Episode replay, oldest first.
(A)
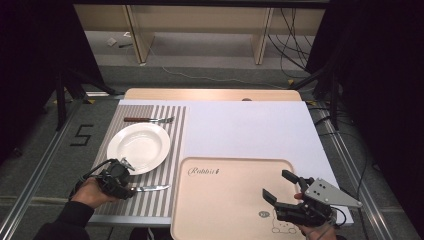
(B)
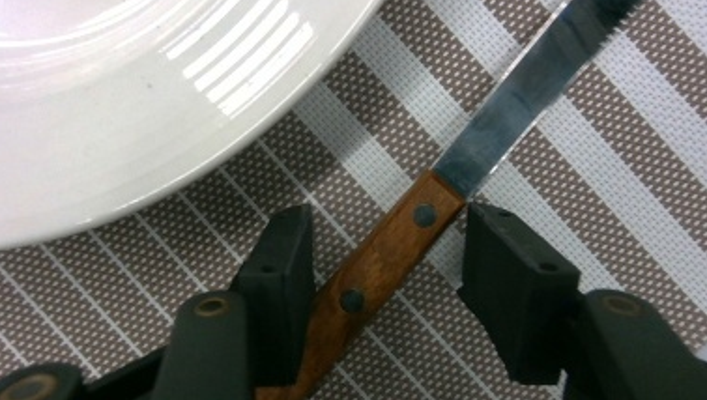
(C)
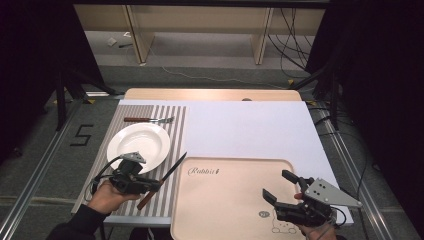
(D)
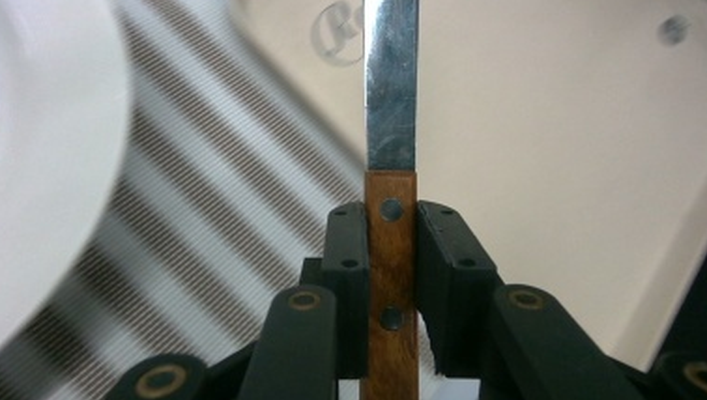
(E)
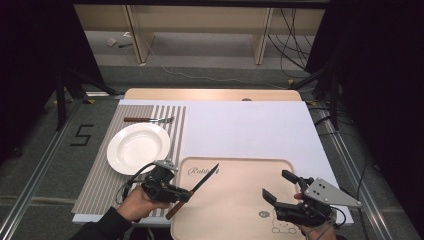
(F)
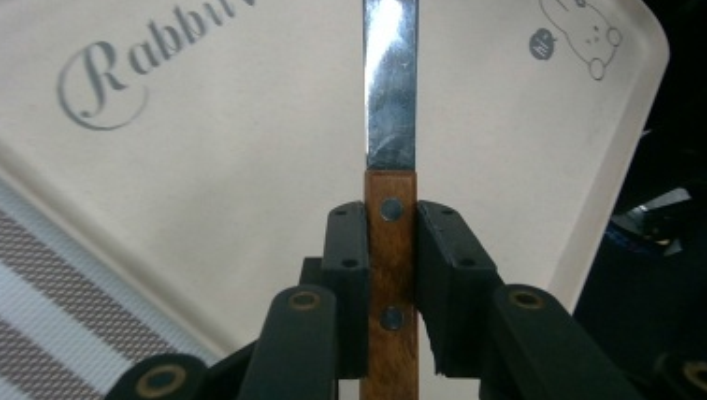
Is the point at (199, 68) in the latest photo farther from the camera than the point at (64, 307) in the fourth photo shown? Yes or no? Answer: Yes.
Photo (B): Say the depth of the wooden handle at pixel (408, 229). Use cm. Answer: Approximately 9.6 centimetres.
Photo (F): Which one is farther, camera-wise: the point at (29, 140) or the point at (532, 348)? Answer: The point at (29, 140).
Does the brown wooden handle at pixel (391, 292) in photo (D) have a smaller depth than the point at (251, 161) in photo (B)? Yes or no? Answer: Yes.
